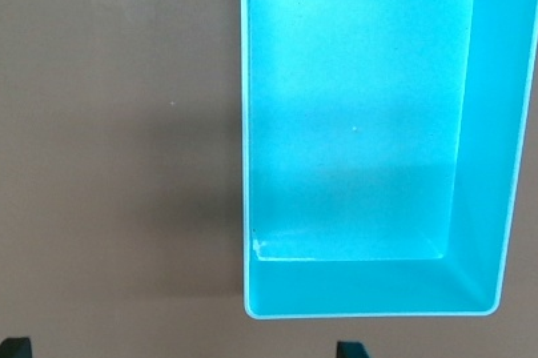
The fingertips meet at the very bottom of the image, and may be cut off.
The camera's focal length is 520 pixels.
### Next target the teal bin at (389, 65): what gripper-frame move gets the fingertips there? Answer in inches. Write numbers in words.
Right seven inches, up five inches and forward fifteen inches.

